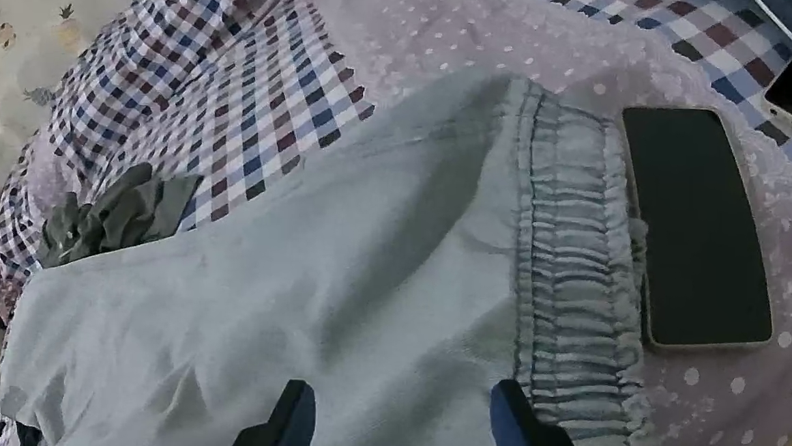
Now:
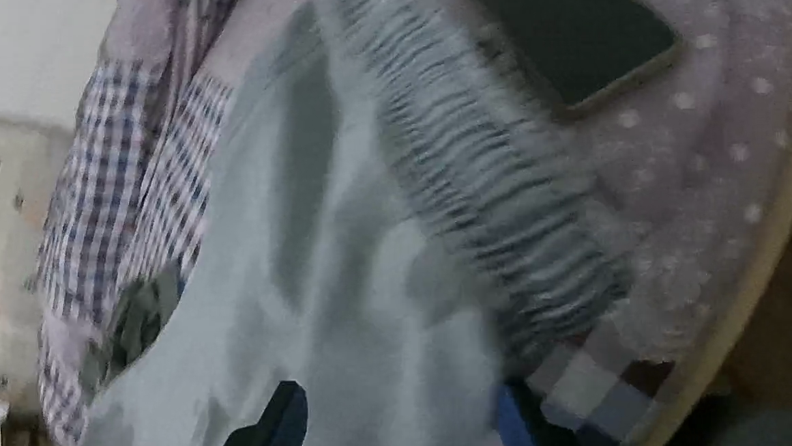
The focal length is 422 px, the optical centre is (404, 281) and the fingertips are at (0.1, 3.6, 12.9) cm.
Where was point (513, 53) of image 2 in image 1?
[642, 273]
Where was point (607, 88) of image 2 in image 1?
[691, 345]
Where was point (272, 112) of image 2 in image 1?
[407, 172]
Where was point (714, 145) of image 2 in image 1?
[736, 427]
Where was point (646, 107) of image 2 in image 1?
[709, 373]
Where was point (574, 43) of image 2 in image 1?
[692, 278]
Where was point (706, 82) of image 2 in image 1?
[762, 376]
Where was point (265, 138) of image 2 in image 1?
[382, 190]
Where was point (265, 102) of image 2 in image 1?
[404, 156]
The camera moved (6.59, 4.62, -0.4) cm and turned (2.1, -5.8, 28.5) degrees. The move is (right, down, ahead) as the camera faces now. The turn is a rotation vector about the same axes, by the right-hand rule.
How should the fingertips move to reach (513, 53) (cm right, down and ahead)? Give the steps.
Same point in image 1: (642, 273)
Lens distortion: too large to triangulate
Estimated depth ≈ 19.5 cm
Right of the camera ≈ 5.8 cm
Down from the camera ≈ -12.1 cm
From the fingertips = (right, down, depth) - fingertips = (5.8, -12.1, 19.5) - (0.1, 3.6, 12.9) = (5.7, -15.7, 6.6) cm
If I closed now, would that point be between the fingertips? no
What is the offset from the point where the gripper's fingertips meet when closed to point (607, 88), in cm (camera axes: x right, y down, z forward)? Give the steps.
Same point in image 1: (691, 345)
Lens distortion: too large to triangulate
Estimated depth ≈ 16.1 cm
Right of the camera ≈ 9.2 cm
Down from the camera ≈ -8.8 cm
From the fingertips = (right, down, depth) - fingertips = (9.2, -8.8, 16.1) - (0.1, 3.6, 12.9) = (9.1, -12.4, 3.2) cm
If I closed now, would that point be between the fingertips? no
